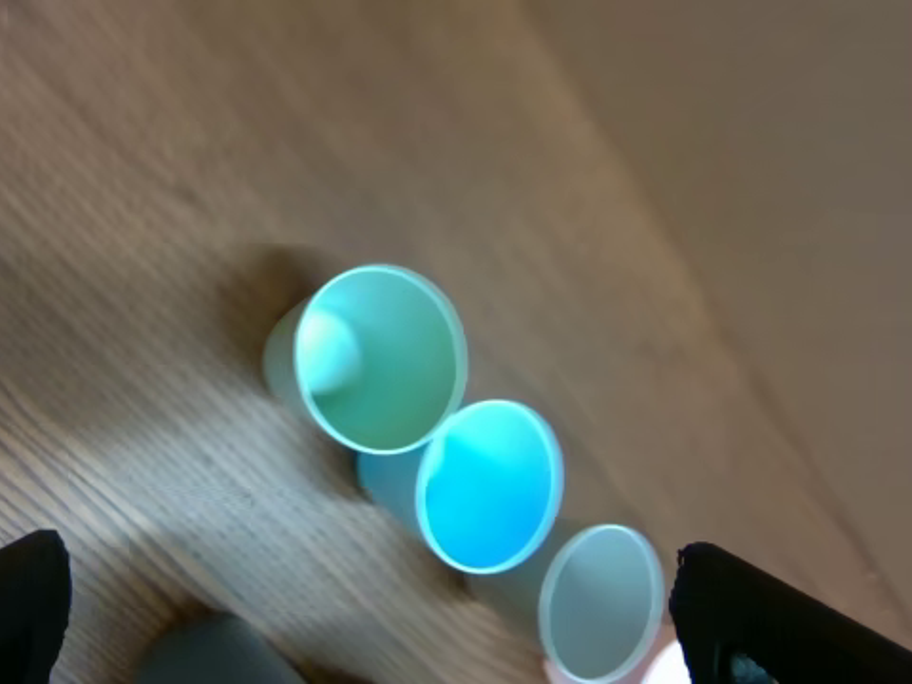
Along the gripper's pointing direction, the teal cup near x=365, y=361 lies ahead of the fingertips by 213 millimetres.
The lateral offset of the teal cup near x=365, y=361 from the gripper fingertips is 4 millimetres left.
